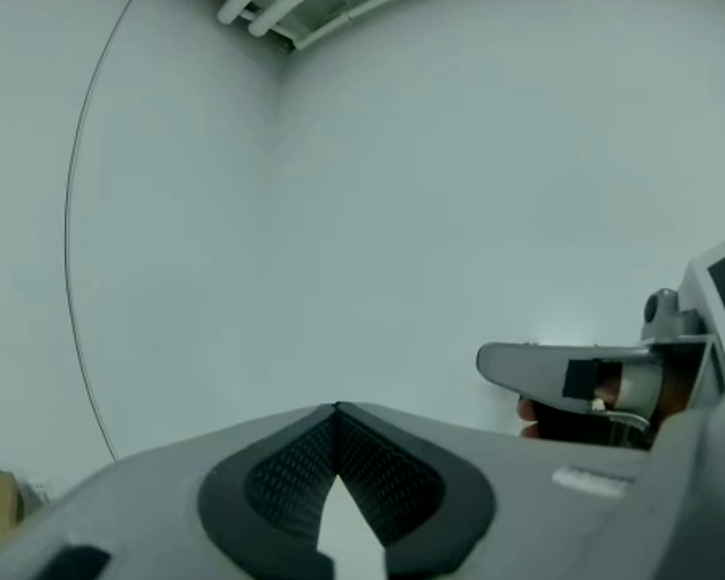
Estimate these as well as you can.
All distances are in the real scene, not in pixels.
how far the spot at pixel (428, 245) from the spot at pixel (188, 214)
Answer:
855 millimetres
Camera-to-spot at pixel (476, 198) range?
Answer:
604 millimetres
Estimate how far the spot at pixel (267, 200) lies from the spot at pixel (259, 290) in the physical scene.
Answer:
422 millimetres
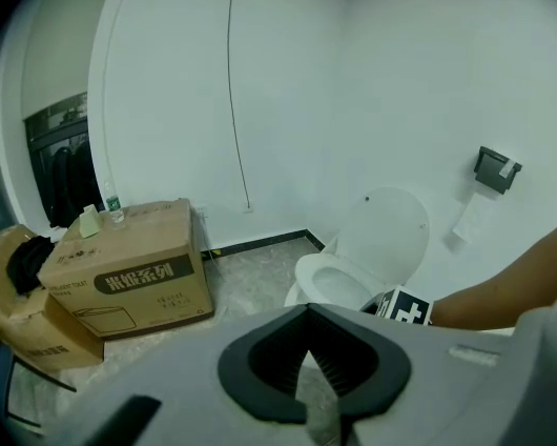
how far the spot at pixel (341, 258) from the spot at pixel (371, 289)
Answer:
199 millimetres
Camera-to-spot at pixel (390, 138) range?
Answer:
680 millimetres
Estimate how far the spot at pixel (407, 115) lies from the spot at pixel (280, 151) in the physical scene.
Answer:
802 millimetres
